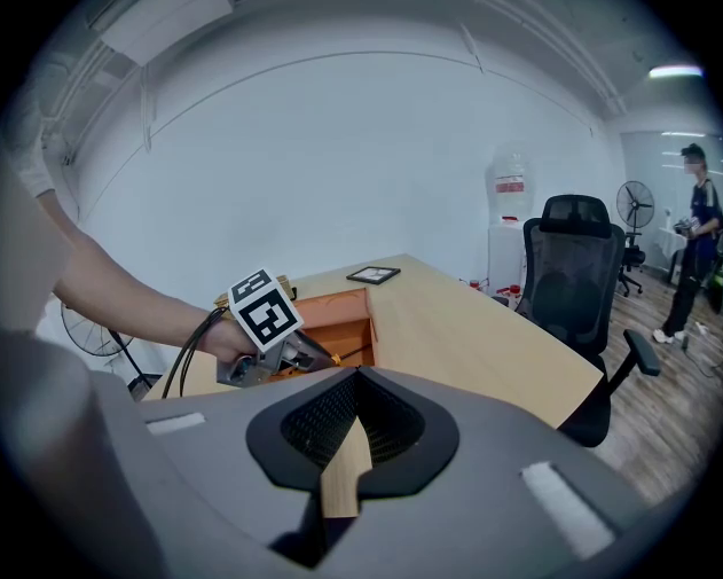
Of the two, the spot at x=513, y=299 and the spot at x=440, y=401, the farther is the spot at x=513, y=299.
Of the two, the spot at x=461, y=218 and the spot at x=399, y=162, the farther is the spot at x=461, y=218.
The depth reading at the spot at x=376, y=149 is 0.779 m.
